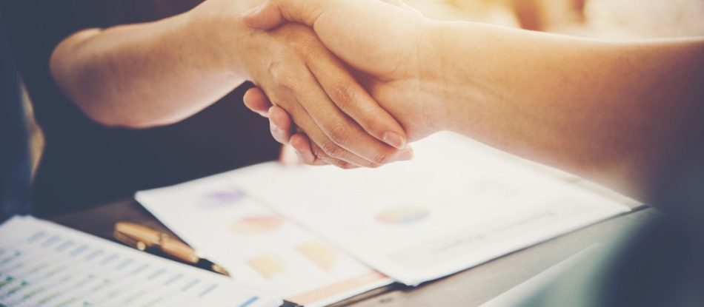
**Before I do anything, I need to know how wide the gold pen at x=161, y=244 is. Give it in m.**
0.012 meters

**how long is the document at x=428, y=207
Give it in m.**
0.309 meters

**Report the depth value at the document at x=428, y=207. Give it in m.**
0.567 meters

**So how far away from us is the gold pen at x=161, y=244 in this picture (m)?**
0.517 meters

